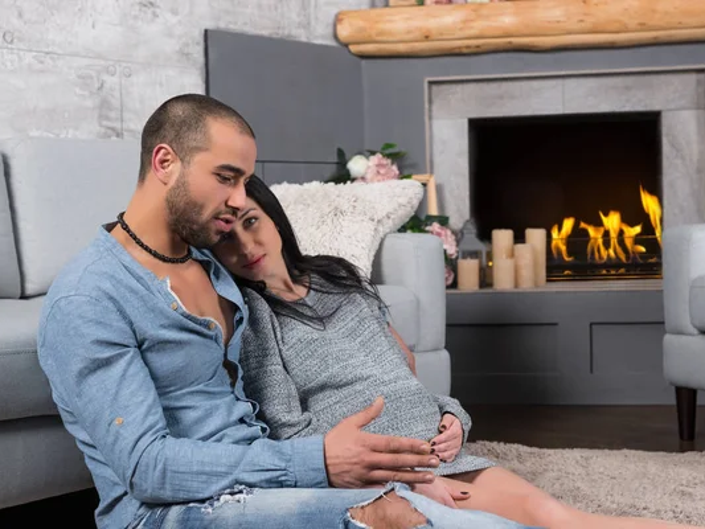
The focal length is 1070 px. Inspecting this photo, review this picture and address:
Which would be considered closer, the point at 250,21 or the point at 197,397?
the point at 197,397

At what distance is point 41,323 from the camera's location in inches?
55.8

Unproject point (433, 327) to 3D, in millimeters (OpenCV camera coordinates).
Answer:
(224, 175, 2971)

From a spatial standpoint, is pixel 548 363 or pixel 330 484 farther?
pixel 548 363

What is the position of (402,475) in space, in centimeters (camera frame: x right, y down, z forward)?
(7, 27, 139)

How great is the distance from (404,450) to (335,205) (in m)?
1.56

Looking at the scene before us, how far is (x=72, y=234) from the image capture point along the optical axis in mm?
2768

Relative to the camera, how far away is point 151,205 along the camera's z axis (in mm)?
1502

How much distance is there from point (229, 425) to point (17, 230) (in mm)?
1482

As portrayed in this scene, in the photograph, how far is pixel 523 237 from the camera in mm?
4494

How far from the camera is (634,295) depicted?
12.5 feet

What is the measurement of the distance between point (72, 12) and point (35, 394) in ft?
5.95

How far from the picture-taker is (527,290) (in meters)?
3.88

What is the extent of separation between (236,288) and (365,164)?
100 inches

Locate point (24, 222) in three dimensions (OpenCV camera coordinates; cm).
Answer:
(-85, -11, 277)

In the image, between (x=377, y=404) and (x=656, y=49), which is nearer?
(x=377, y=404)

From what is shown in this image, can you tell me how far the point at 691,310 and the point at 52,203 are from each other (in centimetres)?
180

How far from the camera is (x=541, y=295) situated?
3.85 metres

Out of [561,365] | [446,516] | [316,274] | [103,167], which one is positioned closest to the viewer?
[446,516]

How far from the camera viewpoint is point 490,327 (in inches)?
153

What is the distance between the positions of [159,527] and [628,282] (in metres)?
2.95

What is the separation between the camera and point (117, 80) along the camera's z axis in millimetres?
3560

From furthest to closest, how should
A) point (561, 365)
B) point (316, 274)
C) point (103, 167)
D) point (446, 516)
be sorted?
point (561, 365), point (103, 167), point (316, 274), point (446, 516)
